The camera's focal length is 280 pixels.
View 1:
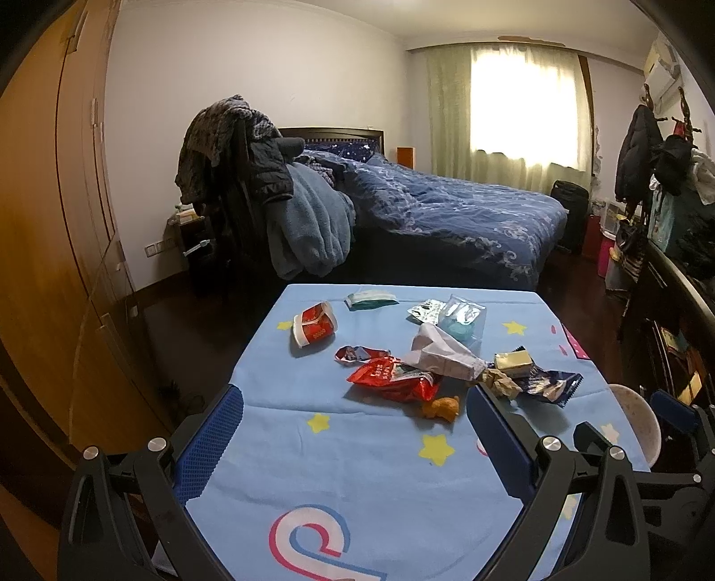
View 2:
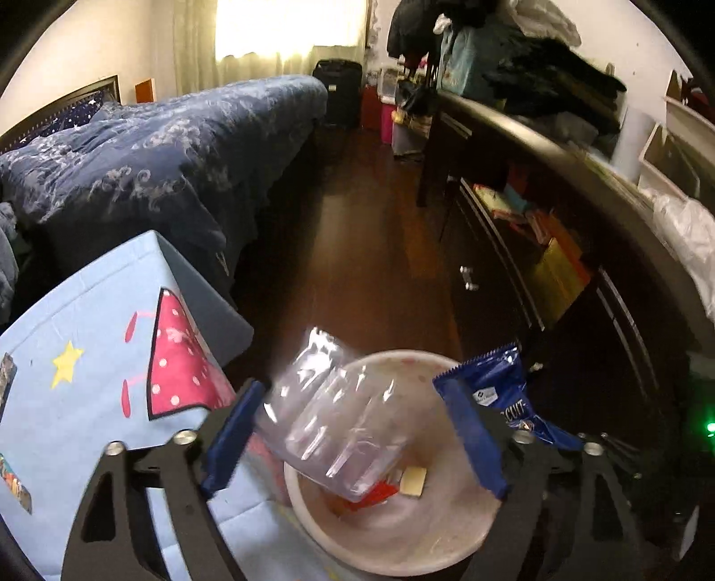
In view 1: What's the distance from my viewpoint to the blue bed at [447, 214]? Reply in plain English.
The blue bed at [447, 214] lies at roughly 85.3 centimetres from the camera.
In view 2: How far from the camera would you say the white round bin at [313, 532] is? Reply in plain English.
The white round bin at [313, 532] has a depth from the camera of 15.5 centimetres.
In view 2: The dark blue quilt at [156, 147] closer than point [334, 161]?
Yes.
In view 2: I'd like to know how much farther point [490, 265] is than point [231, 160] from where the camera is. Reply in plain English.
Relative to the camera, point [490, 265] is deeper than point [231, 160] by 8.8 centimetres.
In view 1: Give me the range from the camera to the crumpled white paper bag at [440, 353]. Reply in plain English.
The scene depth at the crumpled white paper bag at [440, 353] is 32.4 centimetres.
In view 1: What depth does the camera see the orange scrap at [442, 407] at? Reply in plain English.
The distance from the camera to the orange scrap at [442, 407] is 27.6 centimetres.
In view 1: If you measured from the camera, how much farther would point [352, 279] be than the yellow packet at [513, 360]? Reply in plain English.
The difference in camera distance, point [352, 279] minus the yellow packet at [513, 360], is 73.5 centimetres.
